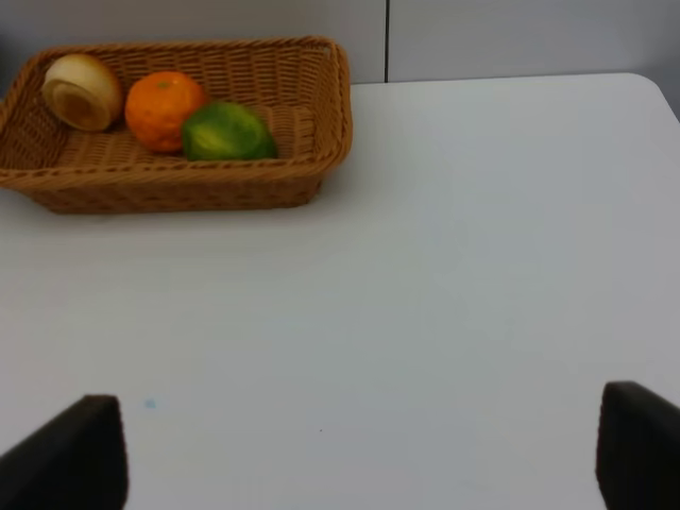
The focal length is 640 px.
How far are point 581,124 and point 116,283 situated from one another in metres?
0.441

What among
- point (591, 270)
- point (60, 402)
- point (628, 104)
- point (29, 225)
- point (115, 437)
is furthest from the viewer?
point (628, 104)

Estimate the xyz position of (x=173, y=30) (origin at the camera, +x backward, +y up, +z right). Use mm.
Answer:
(-618, 219, -157)

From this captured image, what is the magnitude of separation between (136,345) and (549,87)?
1.544ft

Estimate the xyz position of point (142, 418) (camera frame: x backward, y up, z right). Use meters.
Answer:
(-0.417, -0.102, -0.126)

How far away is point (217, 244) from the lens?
521 millimetres

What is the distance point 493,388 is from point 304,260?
0.174 m

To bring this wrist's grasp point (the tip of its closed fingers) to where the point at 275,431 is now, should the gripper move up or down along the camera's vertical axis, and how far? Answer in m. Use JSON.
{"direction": "down", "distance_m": 0.078}

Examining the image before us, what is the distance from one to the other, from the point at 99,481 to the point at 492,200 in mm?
476

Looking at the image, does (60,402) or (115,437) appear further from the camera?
(60,402)

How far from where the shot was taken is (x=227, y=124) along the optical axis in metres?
0.510

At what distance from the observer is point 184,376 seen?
1.433 ft

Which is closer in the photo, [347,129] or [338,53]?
[347,129]

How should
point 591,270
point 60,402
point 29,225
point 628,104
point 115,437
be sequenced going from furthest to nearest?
1. point 628,104
2. point 29,225
3. point 591,270
4. point 60,402
5. point 115,437

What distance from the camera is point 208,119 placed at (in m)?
0.513

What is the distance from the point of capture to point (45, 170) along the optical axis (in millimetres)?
484

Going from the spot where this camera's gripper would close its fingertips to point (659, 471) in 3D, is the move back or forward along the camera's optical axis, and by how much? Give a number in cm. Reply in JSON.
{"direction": "back", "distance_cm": 2.2}

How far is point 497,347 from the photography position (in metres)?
0.443

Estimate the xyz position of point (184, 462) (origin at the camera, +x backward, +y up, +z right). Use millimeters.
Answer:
(-395, -124, -94)

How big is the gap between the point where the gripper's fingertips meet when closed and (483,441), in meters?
0.301

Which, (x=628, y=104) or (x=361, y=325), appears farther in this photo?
(x=628, y=104)

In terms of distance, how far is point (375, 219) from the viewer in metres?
0.534

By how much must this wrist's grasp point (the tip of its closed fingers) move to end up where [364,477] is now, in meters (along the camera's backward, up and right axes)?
(-0.265, -0.099, 0.011)

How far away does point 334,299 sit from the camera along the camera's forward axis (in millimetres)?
478

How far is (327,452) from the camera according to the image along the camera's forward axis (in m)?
0.396

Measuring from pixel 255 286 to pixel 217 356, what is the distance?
6.7 cm

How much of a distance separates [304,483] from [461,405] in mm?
112
